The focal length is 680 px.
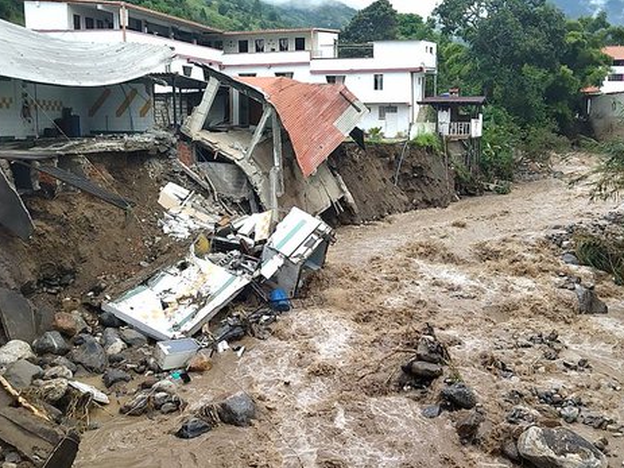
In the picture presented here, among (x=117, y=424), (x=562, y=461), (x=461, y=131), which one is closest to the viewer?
(x=562, y=461)

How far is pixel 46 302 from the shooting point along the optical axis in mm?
11657

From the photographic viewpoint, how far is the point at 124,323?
11.7 metres

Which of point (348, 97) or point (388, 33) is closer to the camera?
point (348, 97)

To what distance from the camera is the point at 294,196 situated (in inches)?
802

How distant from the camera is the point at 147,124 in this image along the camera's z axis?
19.8m

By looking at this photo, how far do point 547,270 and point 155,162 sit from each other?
10.3m

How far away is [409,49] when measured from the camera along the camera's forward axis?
3554 centimetres

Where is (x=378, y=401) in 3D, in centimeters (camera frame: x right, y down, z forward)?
(95, 240, 972)

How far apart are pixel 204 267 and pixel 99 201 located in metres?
2.84

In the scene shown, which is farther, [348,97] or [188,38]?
[188,38]

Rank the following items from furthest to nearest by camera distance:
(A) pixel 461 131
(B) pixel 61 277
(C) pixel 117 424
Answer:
(A) pixel 461 131, (B) pixel 61 277, (C) pixel 117 424

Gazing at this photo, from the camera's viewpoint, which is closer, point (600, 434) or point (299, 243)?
point (600, 434)

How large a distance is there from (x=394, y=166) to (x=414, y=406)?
18494 mm

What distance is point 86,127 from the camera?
1979 centimetres

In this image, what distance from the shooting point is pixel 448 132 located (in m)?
31.9

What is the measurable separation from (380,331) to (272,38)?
3232cm

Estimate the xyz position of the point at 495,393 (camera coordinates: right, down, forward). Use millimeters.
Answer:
(2698, 2340, 9948)

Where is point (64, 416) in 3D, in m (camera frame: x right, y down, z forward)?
(-3.16, 2.32, 8.73)

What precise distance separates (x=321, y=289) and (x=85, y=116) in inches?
372

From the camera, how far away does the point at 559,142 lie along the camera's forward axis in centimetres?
3809

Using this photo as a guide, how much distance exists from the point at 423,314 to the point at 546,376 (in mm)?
3393

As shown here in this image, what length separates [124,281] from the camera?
12.7 metres
